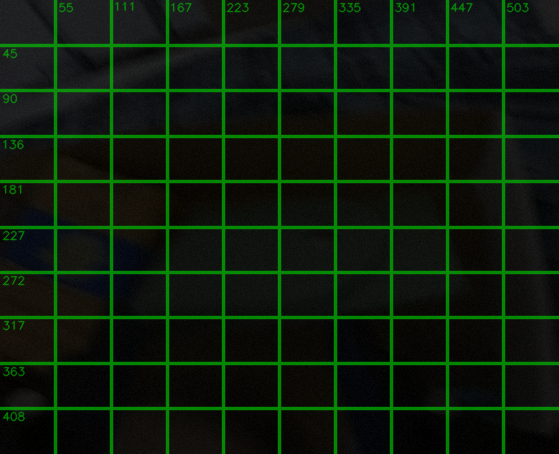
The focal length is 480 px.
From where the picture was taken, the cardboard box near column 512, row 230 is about 5 inches away.
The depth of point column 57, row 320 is 6 inches.
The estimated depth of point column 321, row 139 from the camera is 6 inches.
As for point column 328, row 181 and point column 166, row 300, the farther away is point column 328, row 181.
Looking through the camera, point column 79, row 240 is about 7 inches away.
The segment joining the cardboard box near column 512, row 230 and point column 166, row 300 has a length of 4 inches.
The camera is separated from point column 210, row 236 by 7 inches.
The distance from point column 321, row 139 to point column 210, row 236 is 2 inches.
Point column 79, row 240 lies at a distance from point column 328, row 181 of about 4 inches.
